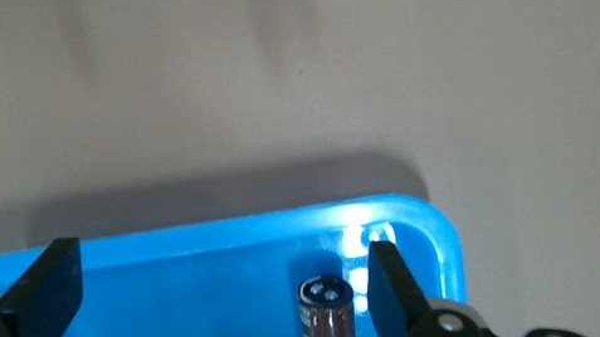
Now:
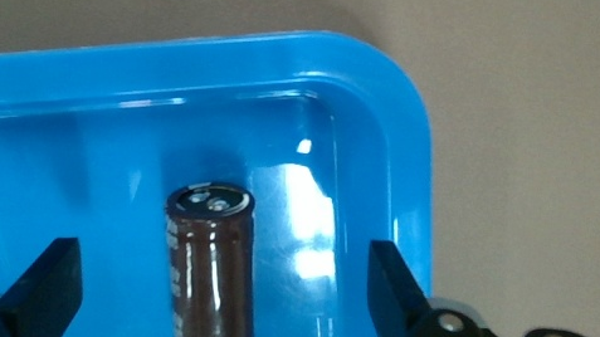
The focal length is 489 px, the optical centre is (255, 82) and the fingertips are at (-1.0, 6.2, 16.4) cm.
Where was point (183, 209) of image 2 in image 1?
[310, 301]
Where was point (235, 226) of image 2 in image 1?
[343, 311]
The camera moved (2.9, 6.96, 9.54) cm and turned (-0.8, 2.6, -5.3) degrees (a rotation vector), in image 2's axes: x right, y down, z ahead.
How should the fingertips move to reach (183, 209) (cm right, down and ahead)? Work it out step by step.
In image 1: (310, 301)
Lens distortion: small
With the camera's turn undone = (310, 301) rotated by (0.8, -2.6, 5.3) degrees = (267, 295)
Parallax in y = 295 - 209 = 86 px
Pixels from centre = 295 - 82 = 213 px
Depth = (focal length × move down - pixels from centre × move ahead) / parallax = (489 × 6.96 - 213 × 9.54) / 86 = (3403.44 - 2032.02) / 86 = 1371.42 / 86 = 15.9 cm
Right of the camera = (x - centre x) × depth / focal length = (183 - 255) × 15.9 / 489 = -2.3 cm
Down from the camera = (y - centre y) × depth / focal length = (209 - 82) × 15.9 / 489 = 4.1 cm
From the fingertips = (right, down, depth) - fingertips = (-2.3, 4.1, 15.9) - (-1.0, 6.2, 16.4) = (-1.3, -2.1, -0.5) cm
Between the fingers? no
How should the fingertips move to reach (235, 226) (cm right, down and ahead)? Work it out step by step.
In image 1: (343, 311)
Lens distortion: small
With the camera's turn undone = (343, 311) rotated by (0.8, -2.6, 5.3) degrees = (299, 307)
Parallax in y = 307 - 226 = 81 px
Pixels from centre = 307 - 82 = 225 px
Depth = (focal length × move down - pixels from centre × move ahead) / parallax = (489 × 6.96 - 225 × 9.54) / 81 = (3403.44 - 2146.5) / 81 = 1256.94 / 81 = 15.5 cm
Right of the camera = (x - centre x) × depth / focal length = (235 - 255) × 15.5 / 489 = -0.6 cm
Down from the camera = (y - centre y) × depth / focal length = (226 - 82) × 15.5 / 489 = 4.6 cm
From the fingertips = (right, down, depth) - fingertips = (-0.6, 4.6, 15.5) - (-1.0, 6.2, 16.4) = (0.4, -1.6, -0.9) cm
Between the fingers? maybe
